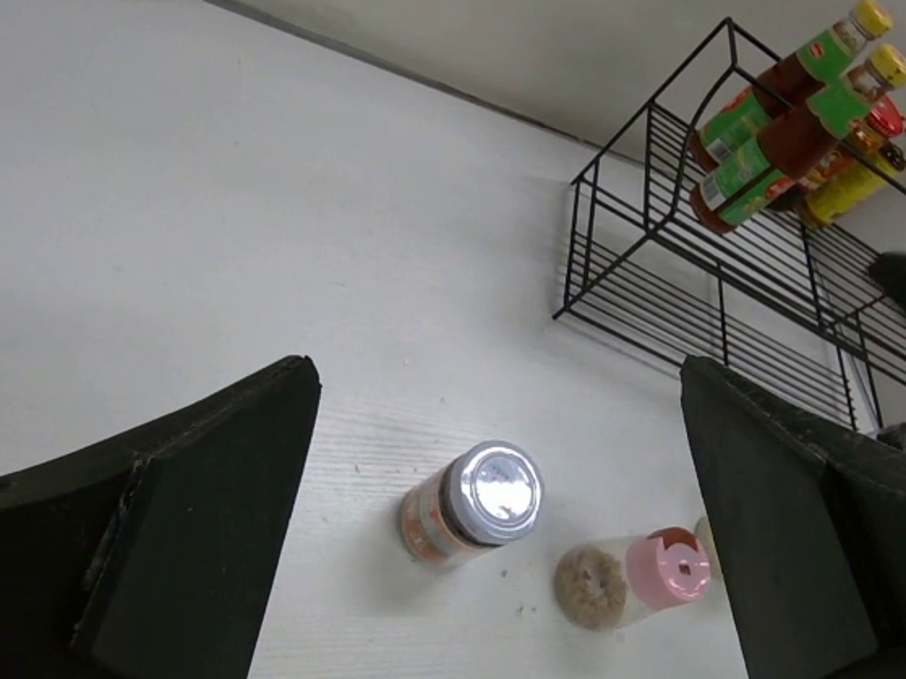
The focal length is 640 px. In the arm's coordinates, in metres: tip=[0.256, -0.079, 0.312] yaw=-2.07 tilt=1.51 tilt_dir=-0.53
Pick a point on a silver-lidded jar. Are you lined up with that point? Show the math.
Silver-lidded jar: at (480, 501)
Going straight down, the gripper lands at: (248, 590)
Gap right in the image ≈ 0.103 m
Gap up in the image ≈ 0.043 m
Image right, in the arm's axes = (cos(yaw), sin(yaw)) = (cos(-2.07), sin(-2.07)) = (-0.479, -0.878)
Image up, in the arm's axes = (-sin(yaw), cos(yaw)) = (0.878, -0.479)
Move = gap right * image right + gap up * image up = 0.103 * (-0.479, -0.878) + 0.043 * (0.878, -0.479) = (-0.012, -0.111) m
Goal = tip + move = (0.256, -0.079) + (-0.012, -0.111) = (0.244, -0.190) m
Length of the move = sqrt((-0.012)^2 + (-0.111)^2) = 0.112 m
Lined up (within 0.02 m)? 0.112 >= 0.02, so no
